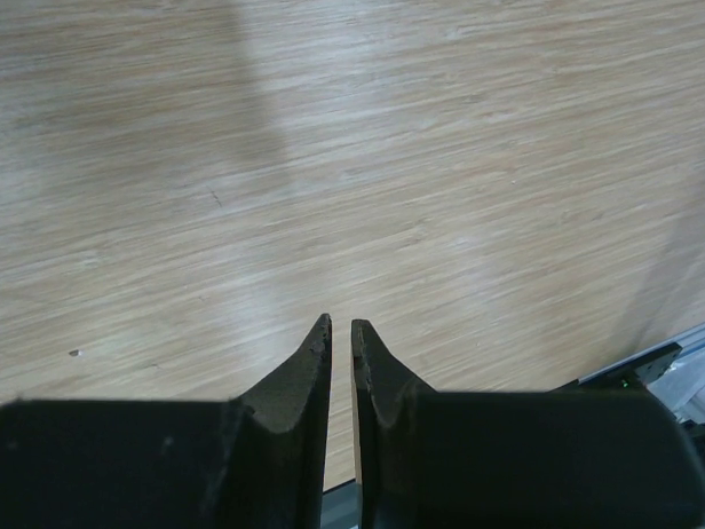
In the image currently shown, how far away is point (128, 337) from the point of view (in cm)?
20.5

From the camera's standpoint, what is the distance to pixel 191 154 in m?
0.163

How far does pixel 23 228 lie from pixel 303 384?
0.132 m

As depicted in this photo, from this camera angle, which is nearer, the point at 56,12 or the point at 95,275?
the point at 56,12

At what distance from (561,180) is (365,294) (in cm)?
13.0

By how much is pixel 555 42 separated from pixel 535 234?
0.390 feet

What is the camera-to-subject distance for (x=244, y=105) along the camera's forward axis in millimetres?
159

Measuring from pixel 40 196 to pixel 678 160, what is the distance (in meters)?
0.351

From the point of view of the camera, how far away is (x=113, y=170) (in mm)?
155

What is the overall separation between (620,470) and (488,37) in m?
0.187

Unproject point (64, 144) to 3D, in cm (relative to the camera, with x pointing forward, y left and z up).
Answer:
(14.4, 9.3, 3.9)

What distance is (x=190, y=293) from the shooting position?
20.3cm

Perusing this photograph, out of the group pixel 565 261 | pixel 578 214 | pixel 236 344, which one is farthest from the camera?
pixel 565 261

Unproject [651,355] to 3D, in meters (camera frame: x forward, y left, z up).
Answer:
(0.520, -0.351, -0.107)

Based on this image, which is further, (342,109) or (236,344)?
(236,344)

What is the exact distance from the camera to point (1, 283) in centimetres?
16.5

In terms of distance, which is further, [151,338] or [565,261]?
[565,261]

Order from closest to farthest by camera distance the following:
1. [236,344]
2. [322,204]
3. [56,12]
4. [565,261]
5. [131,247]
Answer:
[56,12] < [131,247] < [322,204] < [236,344] < [565,261]

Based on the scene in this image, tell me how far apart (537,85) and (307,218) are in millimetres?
122

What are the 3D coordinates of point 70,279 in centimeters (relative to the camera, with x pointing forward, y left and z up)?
(17.5, 11.1, -0.6)

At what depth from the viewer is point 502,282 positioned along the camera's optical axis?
0.986ft

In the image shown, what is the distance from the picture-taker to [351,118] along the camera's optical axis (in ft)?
0.587

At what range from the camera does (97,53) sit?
0.434 feet
